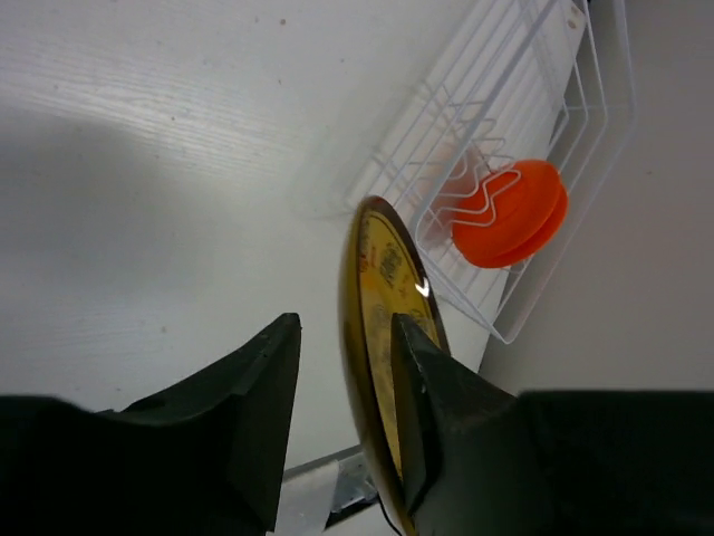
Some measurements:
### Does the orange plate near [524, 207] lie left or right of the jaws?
right

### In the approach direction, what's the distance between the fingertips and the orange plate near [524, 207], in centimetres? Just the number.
29.1

